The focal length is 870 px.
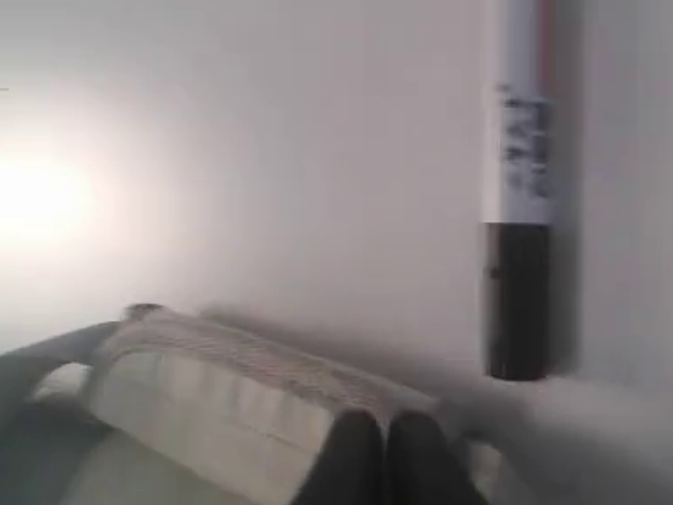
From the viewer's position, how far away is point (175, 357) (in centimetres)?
23.6

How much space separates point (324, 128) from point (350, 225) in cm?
2.9

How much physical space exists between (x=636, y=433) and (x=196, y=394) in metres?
0.111

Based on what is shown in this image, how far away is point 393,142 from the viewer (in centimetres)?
22.3

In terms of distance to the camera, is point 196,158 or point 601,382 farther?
point 196,158

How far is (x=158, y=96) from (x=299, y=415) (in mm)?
138

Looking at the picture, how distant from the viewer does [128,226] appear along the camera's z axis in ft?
0.993

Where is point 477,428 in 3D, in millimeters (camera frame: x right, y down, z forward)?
(32, 40, 198)

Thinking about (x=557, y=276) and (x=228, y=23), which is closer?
(x=557, y=276)

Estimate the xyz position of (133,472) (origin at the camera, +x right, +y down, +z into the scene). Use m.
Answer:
(-0.056, 0.061, 0.244)

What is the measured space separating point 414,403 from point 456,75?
0.261ft

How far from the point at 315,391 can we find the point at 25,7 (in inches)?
9.20

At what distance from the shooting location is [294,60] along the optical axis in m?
0.249

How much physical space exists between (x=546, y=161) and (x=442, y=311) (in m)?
0.045

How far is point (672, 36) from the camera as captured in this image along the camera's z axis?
17.5 cm

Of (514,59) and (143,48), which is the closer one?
(514,59)

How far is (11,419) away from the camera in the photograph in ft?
0.908

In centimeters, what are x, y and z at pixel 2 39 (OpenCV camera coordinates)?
(-13.7, -8.8, 36.7)

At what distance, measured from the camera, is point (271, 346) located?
0.746ft

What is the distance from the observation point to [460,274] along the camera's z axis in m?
0.206

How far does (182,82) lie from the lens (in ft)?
0.930
